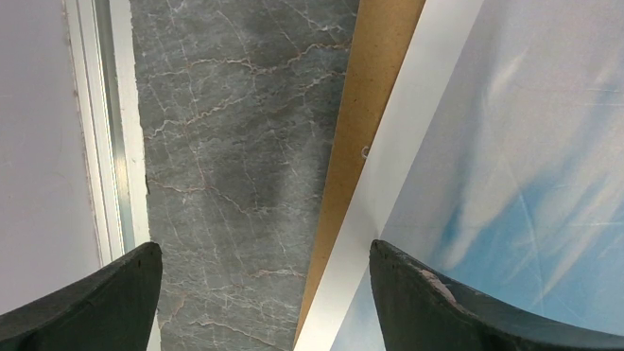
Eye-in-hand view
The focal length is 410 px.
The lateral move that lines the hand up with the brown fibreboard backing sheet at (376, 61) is 3.6 centimeters right.
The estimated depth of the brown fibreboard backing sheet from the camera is 12.8 centimeters.
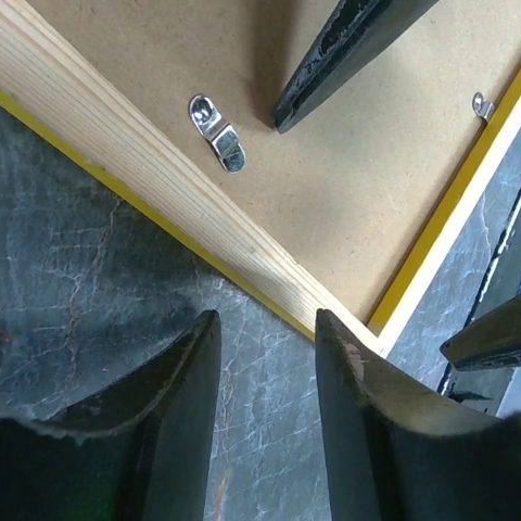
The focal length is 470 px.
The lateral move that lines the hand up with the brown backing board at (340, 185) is 2.6 centimeters right.
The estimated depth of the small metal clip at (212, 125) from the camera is 12.2 centimeters.
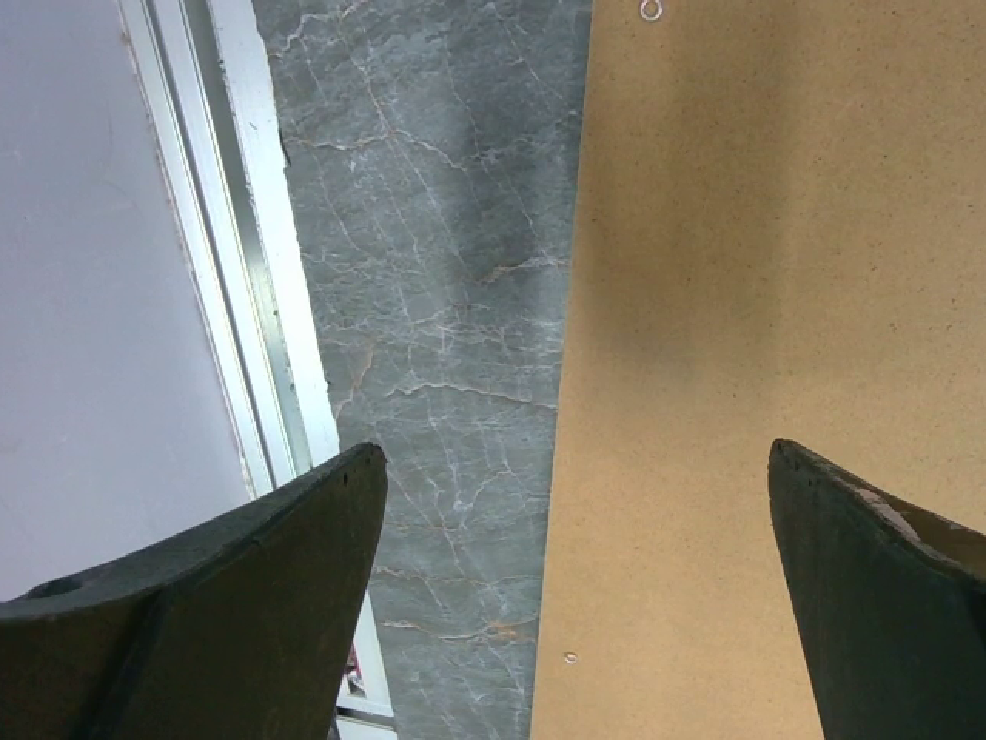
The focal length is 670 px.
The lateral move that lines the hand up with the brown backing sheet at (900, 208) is 7.4 centimeters right.
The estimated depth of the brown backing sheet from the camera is 14.9 centimeters.
